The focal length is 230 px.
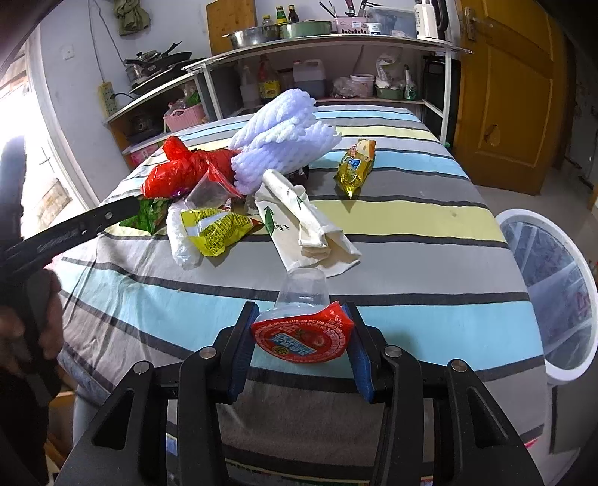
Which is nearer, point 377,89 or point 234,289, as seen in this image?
point 234,289

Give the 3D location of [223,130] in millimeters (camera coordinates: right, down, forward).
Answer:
(-154, -251, 415)

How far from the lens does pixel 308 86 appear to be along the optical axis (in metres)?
0.938

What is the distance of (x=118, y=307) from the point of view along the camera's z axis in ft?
0.486

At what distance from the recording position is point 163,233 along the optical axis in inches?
8.18

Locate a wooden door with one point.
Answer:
[501, 94]

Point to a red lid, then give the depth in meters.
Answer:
(302, 333), 0.094 meters

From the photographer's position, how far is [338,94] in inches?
37.16

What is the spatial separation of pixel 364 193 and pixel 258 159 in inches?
3.88

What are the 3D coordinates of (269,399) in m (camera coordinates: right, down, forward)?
(-0.014, 0.075, 0.098)

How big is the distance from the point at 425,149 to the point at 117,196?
49.4 centimetres

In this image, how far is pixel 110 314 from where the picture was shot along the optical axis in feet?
0.476

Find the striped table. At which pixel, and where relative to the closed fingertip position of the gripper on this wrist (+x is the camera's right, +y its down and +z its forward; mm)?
(411, 242), offset (81, -43, 23)

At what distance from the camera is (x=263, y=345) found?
0.338ft

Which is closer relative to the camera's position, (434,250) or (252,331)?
(252,331)

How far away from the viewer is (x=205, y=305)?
0.144 metres

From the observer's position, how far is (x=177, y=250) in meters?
0.163

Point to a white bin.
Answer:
(523, 217)

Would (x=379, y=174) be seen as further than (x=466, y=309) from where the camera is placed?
Yes

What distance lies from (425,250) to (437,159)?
16.3cm

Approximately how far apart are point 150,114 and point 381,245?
1.403 m
